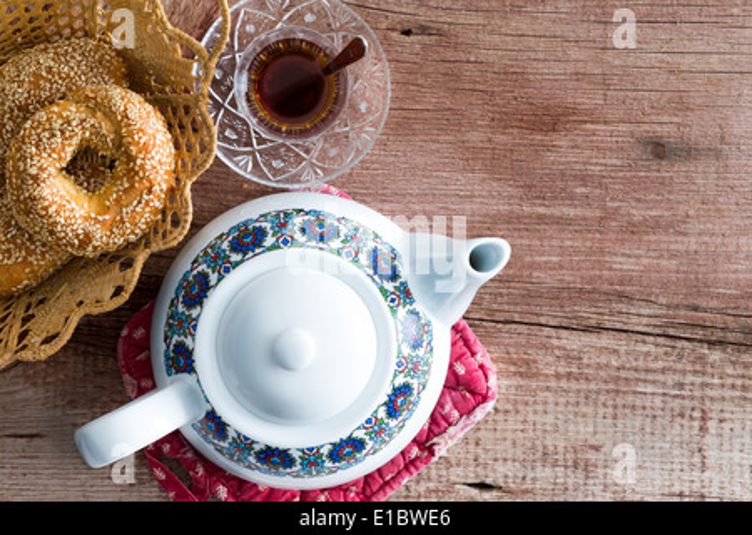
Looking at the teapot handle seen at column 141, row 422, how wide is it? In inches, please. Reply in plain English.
To grasp the teapot handle seen at column 141, row 422, the gripper must open about 0.8 inches.
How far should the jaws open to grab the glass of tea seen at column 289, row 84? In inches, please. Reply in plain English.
The physical width of the glass of tea seen at column 289, row 84 comes out to 2.7 inches.
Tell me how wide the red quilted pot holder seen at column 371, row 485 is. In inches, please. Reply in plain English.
The width across the red quilted pot holder seen at column 371, row 485 works out to 8.1 inches.
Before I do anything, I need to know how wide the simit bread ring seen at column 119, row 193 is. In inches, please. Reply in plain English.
Measured across, the simit bread ring seen at column 119, row 193 comes to 3.6 inches.
